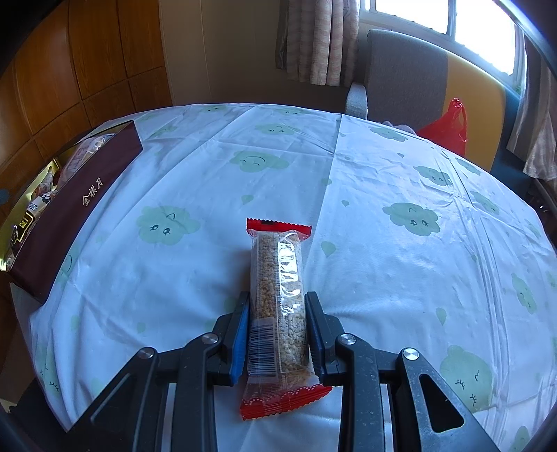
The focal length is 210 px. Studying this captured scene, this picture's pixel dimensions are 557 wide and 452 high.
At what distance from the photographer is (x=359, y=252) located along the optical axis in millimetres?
149

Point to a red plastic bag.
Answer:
[449,125]

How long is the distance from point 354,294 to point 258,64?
143.2 centimetres

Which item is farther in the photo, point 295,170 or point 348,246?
point 295,170

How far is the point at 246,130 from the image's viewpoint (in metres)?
0.28

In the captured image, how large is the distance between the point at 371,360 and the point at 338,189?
16.5cm

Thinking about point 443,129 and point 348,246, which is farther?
point 443,129

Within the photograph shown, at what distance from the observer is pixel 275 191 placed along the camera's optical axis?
0.19 metres

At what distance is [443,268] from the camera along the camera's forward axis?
0.14 metres

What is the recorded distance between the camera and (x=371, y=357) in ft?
0.21

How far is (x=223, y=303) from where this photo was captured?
12.3 centimetres

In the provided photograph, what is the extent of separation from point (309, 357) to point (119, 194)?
0.24 meters

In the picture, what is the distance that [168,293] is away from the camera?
0.12 m

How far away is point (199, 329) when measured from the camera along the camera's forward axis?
0.366 ft

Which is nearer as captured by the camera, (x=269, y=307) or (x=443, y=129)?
(x=269, y=307)

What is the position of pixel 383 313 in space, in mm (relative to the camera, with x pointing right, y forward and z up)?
(67, 118, -44)

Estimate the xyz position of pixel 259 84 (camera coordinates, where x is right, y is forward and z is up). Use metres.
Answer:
(-0.110, 1.089, 1.017)

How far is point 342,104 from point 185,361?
1.35 metres

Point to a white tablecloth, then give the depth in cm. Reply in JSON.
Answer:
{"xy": [383, 209], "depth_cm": 18.0}
